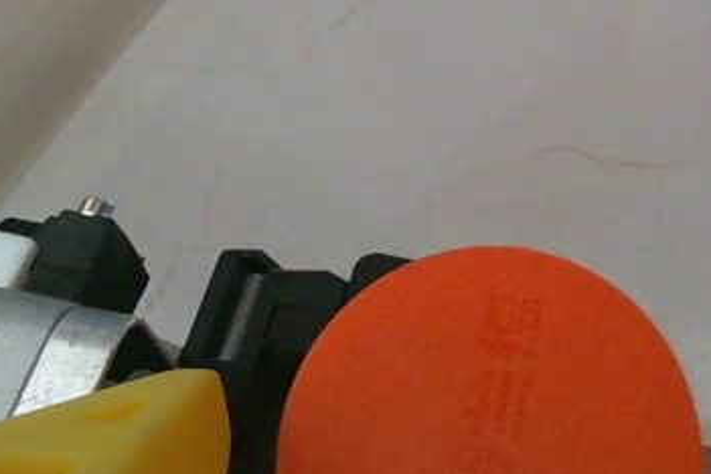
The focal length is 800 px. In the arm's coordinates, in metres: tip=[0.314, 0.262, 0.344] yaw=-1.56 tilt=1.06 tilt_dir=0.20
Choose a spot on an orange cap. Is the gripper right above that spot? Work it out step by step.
Orange cap: at (489, 452)
Where the gripper would land: (481, 412)
Gap right in the image: about 0.005 m
Gap up in the image: about -0.006 m
Image right, in the arm's axes = (cos(yaw), sin(yaw)) = (cos(-1.56), sin(-1.56)) = (0.011, -1.000)
Image up, in the arm's axes = (-sin(yaw), cos(yaw)) = (1.000, 0.011)
Move = gap right * image right + gap up * image up = 0.005 * (0.011, -1.000) + (-0.006) * (1.000, 0.011) = (-0.006, -0.005) m
New position = tip + move = (0.314, 0.262) + (-0.006, -0.005) = (0.308, 0.257) m
Distance to move = sqrt((-0.006)^2 + (-0.005)^2) = 0.008 m
Lined up (within 0.02 m)? 0.008 < 0.02, so yes
